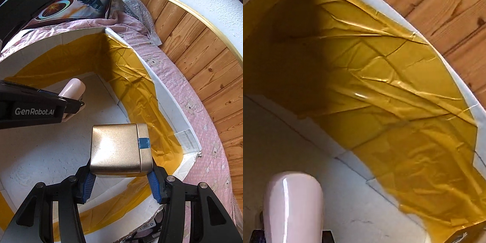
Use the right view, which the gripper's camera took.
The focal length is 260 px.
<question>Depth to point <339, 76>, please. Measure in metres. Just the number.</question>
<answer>0.147</answer>
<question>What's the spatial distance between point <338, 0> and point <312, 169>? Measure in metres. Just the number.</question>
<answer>0.122</answer>
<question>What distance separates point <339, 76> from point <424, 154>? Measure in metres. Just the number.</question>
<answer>0.075</answer>
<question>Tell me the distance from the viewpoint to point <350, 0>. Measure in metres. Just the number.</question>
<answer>0.112</answer>
